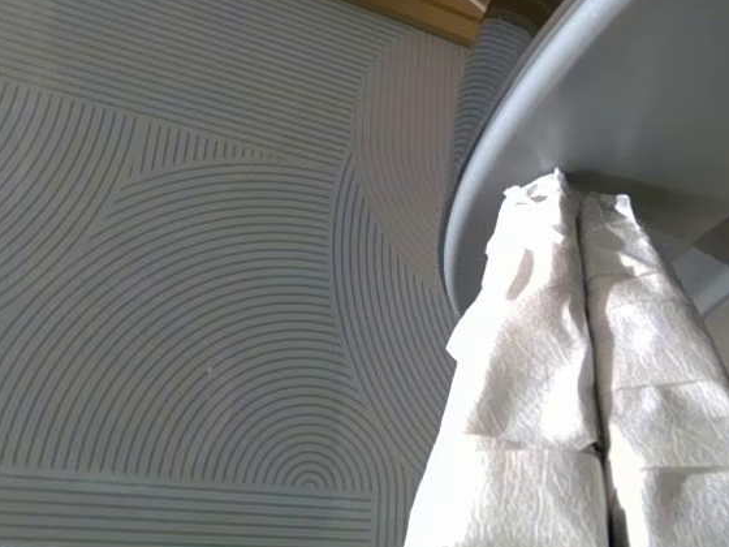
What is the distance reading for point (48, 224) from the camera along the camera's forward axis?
91.3 centimetres

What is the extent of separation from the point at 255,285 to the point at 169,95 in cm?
24.1

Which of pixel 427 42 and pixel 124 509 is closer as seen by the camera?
pixel 124 509

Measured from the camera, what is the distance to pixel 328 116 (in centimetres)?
107.2

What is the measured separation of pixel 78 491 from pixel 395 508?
0.32 meters

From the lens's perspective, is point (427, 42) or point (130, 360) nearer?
point (130, 360)

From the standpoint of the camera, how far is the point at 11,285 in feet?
2.89

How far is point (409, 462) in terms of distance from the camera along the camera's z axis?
0.96 meters

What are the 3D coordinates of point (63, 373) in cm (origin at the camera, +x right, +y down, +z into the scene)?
(-28.5, 9.5, 87.1)

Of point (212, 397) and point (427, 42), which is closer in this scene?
point (212, 397)

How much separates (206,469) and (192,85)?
43.7 centimetres

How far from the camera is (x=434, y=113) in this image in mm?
1121

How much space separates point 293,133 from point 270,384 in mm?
309

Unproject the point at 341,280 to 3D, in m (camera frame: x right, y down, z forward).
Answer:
(-0.024, 0.007, 1.006)

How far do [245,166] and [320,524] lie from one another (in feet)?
1.34

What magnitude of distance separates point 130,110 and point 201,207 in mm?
133

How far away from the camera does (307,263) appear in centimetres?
99.9

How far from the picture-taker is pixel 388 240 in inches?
41.24

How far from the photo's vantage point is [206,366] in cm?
92.1

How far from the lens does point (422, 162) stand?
3.614 ft

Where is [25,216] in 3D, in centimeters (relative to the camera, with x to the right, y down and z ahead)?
(-33.4, -5.8, 90.7)
